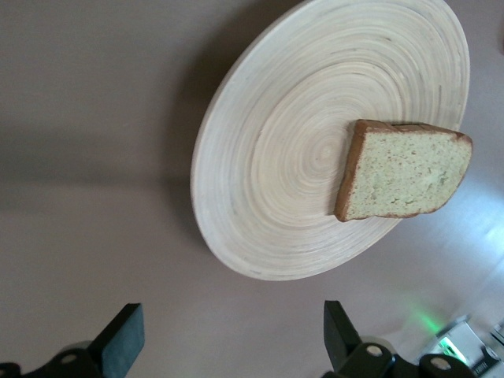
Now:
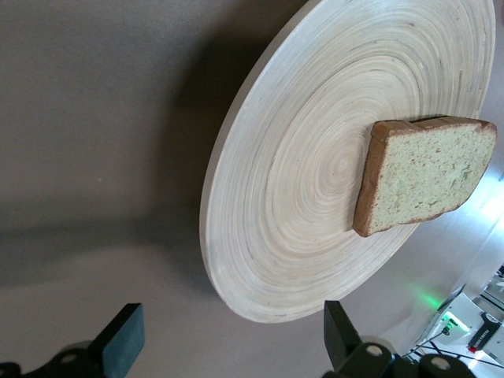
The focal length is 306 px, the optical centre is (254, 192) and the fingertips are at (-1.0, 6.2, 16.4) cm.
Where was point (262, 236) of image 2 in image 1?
[246, 197]
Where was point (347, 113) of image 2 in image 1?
[331, 107]
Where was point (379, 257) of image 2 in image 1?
[357, 245]
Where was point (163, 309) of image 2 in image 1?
[158, 242]
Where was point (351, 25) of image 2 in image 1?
[330, 33]
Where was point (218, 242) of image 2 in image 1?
[205, 187]
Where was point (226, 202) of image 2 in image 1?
[214, 156]
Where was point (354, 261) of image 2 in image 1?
[333, 244]
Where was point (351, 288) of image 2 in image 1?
[326, 267]
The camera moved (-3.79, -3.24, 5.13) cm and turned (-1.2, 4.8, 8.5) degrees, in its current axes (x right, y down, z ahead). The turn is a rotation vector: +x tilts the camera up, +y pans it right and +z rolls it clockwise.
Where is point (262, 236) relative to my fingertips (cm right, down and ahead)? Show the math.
In image 1: (246, 197)
Lens distortion: small
Corrected for the turn = (246, 197) rotated by (1.2, -4.8, -8.5) degrees = (221, 194)
Parallax in y = 194 - 236 = -42 px
Pixels from centre = 194 - 192 = 2 px
Depth = (focal length * move down - pixels from centre * move ahead) / parallax = (306 * (-3.24) - 2 * 5.13) / (-42) = (-991.44 - 10.26) / (-42) = -1001.7 / (-42) = 23.9 cm
Right of the camera = (x - centre x) * depth / focal length = (262 - 254) * 23.9 / 306 = 0.6 cm
Down from the camera = (y - centre y) * depth / focal length = (236 - 192) * 23.9 / 306 = 3.4 cm
Offset = (right, down, depth) - fingertips = (0.6, 3.4, 23.9) - (-1.0, 6.2, 16.4) = (1.6, -2.8, 7.5) cm
Would closing now pinch that exact spot? no
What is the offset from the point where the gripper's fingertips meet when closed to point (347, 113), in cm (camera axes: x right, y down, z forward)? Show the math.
In image 1: (331, 107)
Lens distortion: small
Corrected for the turn = (331, 107) rotated by (1.2, -4.8, -8.5) degrees = (291, 93)
Parallax in x = 291 - 347 = -56 px
Pixels from centre = 291 - 254 = 37 px
Depth = (focal length * move right - pixels from centre * move ahead) / parallax = (306 * (-3.79) - 37 * 5.13) / (-56) = (-1159.74 - 189.81) / (-56) = -1349.55 / (-56) = 24.1 cm
Right of the camera = (x - centre x) * depth / focal length = (347 - 254) * 24.1 / 306 = 7.3 cm
Down from the camera = (y - centre y) * depth / focal length = (113 - 192) * 24.1 / 306 = -6.2 cm
Offset = (right, down, depth) - fingertips = (7.3, -6.2, 24.1) - (-1.0, 6.2, 16.4) = (8.3, -12.4, 7.7) cm
Would closing now pinch that exact spot? no
